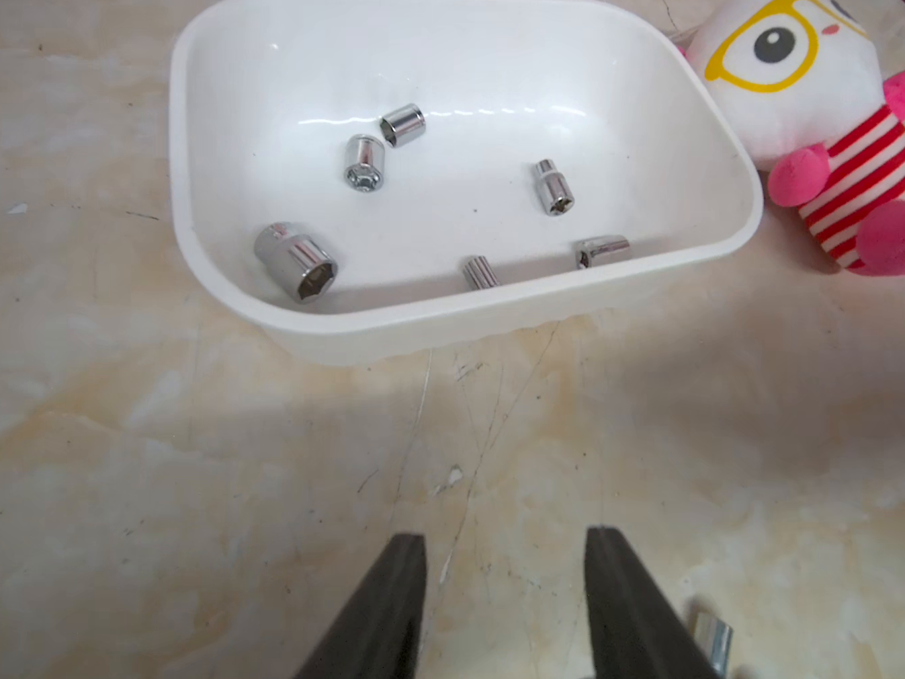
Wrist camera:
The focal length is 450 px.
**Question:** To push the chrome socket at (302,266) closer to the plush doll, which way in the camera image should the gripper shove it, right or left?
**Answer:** Right

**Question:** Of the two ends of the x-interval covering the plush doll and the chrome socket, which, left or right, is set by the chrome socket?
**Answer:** Left

